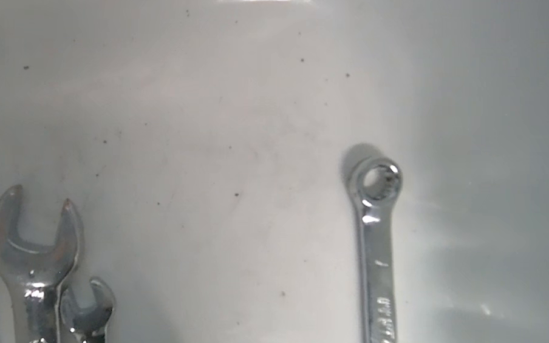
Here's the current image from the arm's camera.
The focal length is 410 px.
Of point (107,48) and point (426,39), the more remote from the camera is point (426,39).
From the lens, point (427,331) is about 13.1 centimetres away.
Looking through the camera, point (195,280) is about 11.0 centimetres away.
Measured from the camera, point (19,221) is 9.6 centimetres away.
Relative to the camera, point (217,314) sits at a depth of 11.2 centimetres.
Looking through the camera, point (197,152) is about 11.1 centimetres away.
